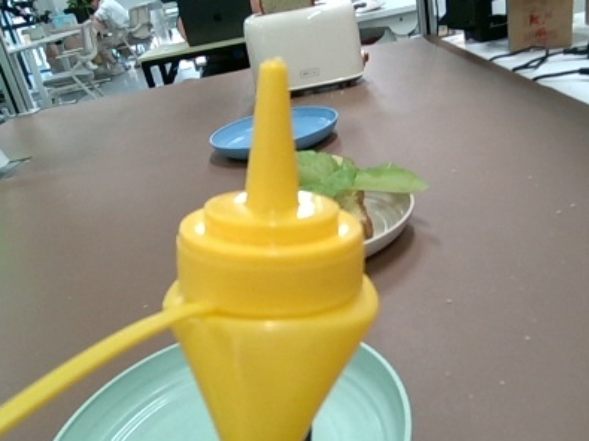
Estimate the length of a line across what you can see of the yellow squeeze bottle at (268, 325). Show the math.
Actual span ≈ 4.0 cm
Edges: (183, 350), (375, 294)
Span in pixels = √((375 - 183)² + (350 - 294)²) = 200 px
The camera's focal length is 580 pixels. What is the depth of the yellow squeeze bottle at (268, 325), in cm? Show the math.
Depth = focal length · actual span / span in pixels = 580 · 4.0 / 200 = 11.6 cm
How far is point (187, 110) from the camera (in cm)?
125.2
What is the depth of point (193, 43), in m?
2.69
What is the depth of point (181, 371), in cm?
37.8
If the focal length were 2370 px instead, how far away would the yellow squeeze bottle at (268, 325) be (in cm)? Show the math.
Depth = focal length · actual span / span in pixels = 2370 · 4.0 / 200 = 47.4 cm
